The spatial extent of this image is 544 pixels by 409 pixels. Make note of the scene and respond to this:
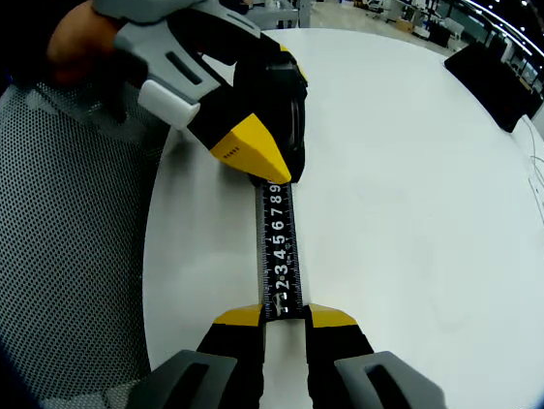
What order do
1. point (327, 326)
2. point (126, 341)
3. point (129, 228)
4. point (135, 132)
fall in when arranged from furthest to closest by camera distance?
point (135, 132) > point (129, 228) > point (126, 341) > point (327, 326)

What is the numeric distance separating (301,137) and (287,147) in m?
0.011

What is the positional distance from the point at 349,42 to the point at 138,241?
47.6cm

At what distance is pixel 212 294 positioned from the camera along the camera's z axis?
0.429 ft

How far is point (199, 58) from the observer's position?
0.085 meters

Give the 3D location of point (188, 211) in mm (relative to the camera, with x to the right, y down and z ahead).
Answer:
(-69, 6, 160)

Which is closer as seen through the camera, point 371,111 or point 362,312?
point 362,312

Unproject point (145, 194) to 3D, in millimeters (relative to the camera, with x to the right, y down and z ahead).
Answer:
(-133, -11, 188)

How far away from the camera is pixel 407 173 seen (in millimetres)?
158

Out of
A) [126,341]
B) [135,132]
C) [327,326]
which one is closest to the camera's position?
[327,326]

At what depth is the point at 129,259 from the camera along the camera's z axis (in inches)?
6.21

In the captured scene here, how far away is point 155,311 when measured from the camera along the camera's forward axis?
126 mm

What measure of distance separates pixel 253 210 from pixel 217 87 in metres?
0.092

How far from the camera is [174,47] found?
7.5 cm

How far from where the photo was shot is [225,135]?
9.6 centimetres

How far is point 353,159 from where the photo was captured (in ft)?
0.551

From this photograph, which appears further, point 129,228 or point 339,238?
point 129,228

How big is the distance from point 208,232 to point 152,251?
0.178ft

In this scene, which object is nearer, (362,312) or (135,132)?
(362,312)

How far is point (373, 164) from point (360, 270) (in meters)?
0.094

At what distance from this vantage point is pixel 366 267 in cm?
12.9

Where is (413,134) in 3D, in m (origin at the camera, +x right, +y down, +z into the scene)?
(0.155, -0.079, 0.179)

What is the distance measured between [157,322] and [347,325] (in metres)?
0.137
